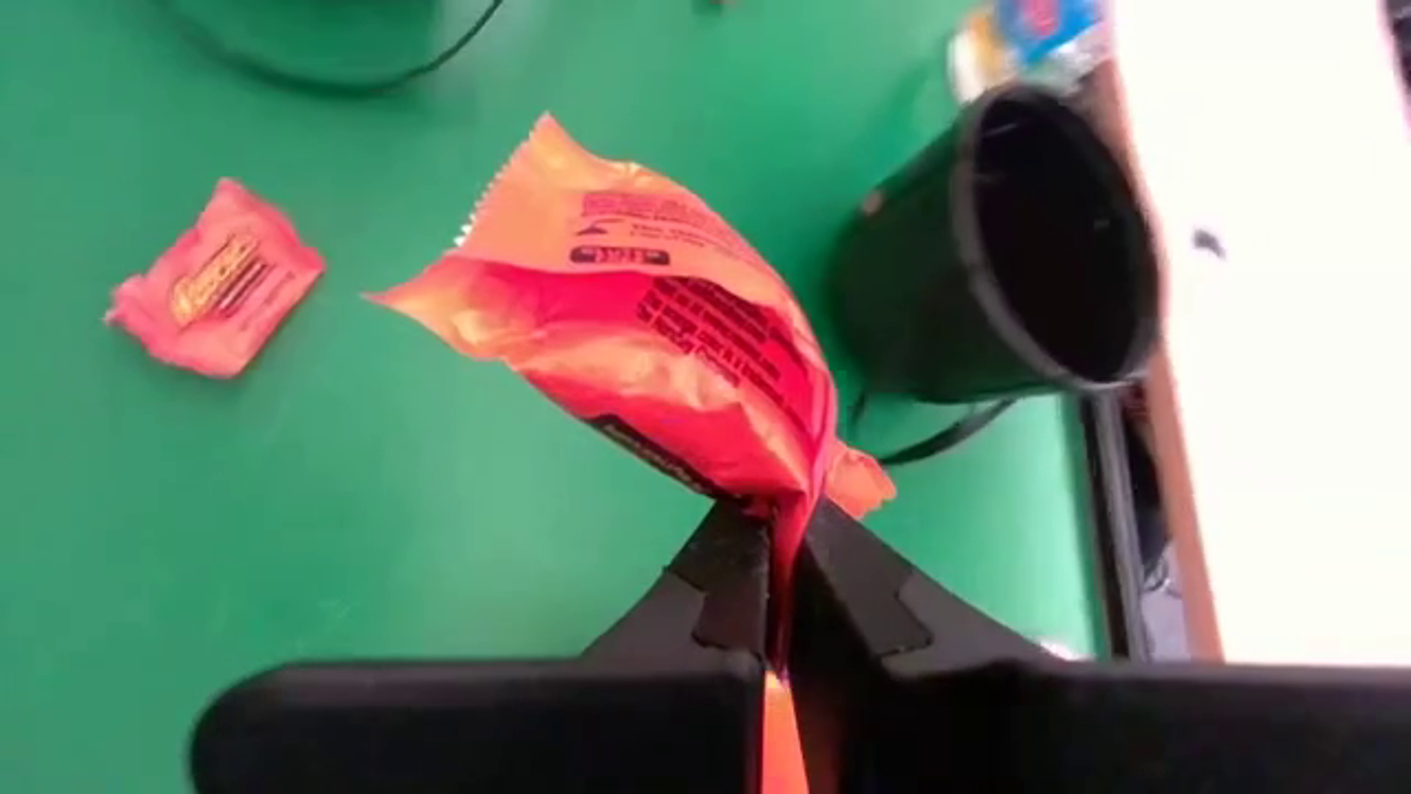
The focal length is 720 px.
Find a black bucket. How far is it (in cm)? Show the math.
Position in the image: (1030, 212)
Opposite edges: (837, 258), (1146, 229)
Size in the image = √((1146 − 837)² + (258 − 229)²) = 310 px
Real size ≈ 19.0 cm
Distance = focal length × real size ÷ size in the image = 720 × 19.0 ÷ 310 = 44.1 cm
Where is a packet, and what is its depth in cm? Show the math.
Position in the image: (203, 307)
Opposite edges: (153, 356), (284, 219)
Size in the image = √((284 − 153)² + (356 − 219)²) = 190 px
Real size ≈ 8.0 cm
Distance = focal length × real size ÷ size in the image = 720 × 8.0 ÷ 190 = 30.3 cm
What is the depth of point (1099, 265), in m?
0.453
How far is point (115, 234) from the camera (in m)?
0.296
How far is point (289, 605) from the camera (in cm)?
29.9
